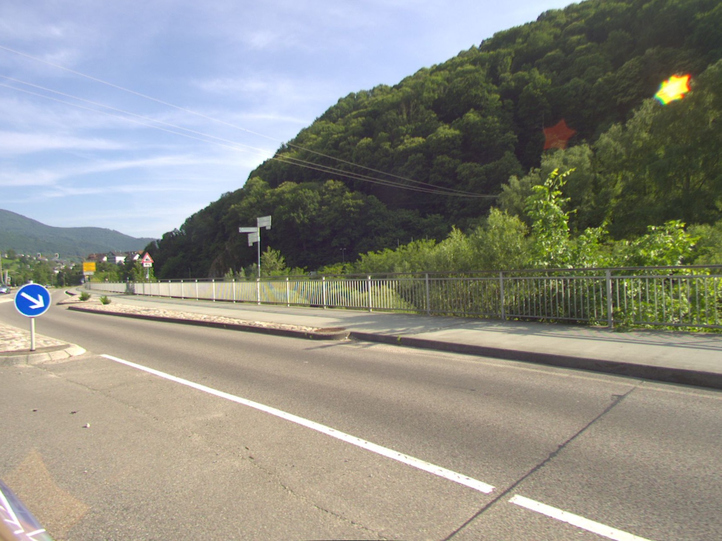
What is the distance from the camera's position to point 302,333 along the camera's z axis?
10696 mm

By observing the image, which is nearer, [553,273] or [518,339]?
[518,339]

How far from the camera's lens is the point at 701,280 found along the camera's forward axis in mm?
8709

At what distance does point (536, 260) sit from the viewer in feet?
35.6

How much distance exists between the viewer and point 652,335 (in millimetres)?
7415

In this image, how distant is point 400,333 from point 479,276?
127 inches

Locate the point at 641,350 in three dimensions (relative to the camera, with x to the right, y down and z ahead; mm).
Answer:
(3881, 1087, 6286)

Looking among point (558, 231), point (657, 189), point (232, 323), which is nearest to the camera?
point (558, 231)

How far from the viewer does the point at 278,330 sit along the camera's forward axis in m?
11.4

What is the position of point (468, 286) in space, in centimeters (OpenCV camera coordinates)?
(316, 46, 1330)

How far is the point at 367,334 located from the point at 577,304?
15.1 feet

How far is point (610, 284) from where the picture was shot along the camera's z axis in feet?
32.3

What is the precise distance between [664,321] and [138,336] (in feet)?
39.1

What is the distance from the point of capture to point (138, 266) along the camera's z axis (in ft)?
130

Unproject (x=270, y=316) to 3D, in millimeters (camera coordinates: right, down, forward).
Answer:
(-2831, 1419, 14112)

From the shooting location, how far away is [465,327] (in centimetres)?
948

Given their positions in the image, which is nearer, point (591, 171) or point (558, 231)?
point (558, 231)

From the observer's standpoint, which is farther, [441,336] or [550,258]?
[550,258]

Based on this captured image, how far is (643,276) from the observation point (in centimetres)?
1023

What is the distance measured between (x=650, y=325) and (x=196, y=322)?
1214cm

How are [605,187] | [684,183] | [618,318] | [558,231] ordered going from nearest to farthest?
[618,318]
[558,231]
[684,183]
[605,187]

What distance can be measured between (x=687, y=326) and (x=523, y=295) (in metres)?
3.66

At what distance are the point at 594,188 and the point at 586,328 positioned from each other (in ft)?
233
